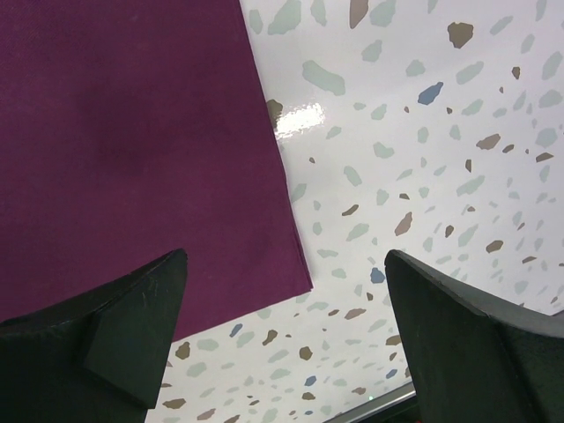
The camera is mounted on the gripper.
Along the viewing direction, how far away is the surface at (529, 156)? I'd say 28 cm.
dist the surface at (531, 313) to the surface at (247, 316)? About 23 cm apart.
farther from camera: the surface at (27, 211) or the surface at (345, 220)? Probably the surface at (345, 220).
